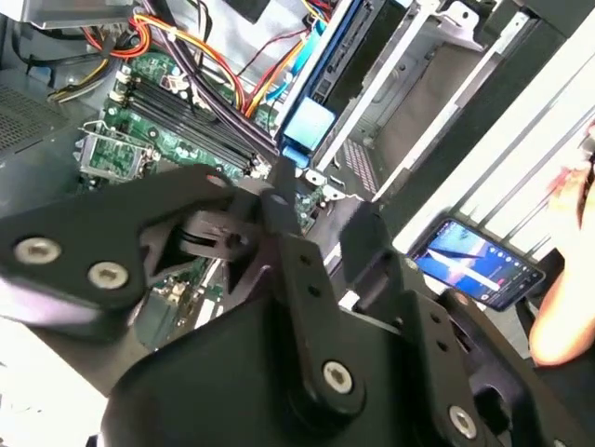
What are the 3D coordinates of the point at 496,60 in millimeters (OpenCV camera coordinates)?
(105, -84, 191)

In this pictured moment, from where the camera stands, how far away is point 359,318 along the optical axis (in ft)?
0.293

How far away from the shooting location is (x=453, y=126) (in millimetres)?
204

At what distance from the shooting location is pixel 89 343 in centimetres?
6.4

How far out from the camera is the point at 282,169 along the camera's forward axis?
0.472 feet

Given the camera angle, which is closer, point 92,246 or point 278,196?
point 92,246

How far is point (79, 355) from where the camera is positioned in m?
0.061

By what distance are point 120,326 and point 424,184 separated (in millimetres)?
196

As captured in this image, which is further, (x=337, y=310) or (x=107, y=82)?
(x=107, y=82)

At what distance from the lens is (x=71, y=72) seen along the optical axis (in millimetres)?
357

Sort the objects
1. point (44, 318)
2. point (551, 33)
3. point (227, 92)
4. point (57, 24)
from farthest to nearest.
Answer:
point (227, 92), point (57, 24), point (551, 33), point (44, 318)

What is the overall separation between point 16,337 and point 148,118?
34.2 centimetres

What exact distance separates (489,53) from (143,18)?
0.222 metres

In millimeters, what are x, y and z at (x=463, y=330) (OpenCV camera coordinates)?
(49, 32, 108)

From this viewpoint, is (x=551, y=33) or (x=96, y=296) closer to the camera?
(x=96, y=296)

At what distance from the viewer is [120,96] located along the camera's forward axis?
342mm

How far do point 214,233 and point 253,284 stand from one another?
1.9 centimetres

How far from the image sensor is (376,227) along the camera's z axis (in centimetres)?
13.7

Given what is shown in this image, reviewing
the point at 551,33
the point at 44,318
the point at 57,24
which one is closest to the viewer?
the point at 44,318

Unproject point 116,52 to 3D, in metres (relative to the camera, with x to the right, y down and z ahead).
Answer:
(-0.151, -0.142, 0.307)

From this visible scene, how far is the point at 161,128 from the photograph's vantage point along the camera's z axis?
0.371 metres

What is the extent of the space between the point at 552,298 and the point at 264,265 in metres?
0.523

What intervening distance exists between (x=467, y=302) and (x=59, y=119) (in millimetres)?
367
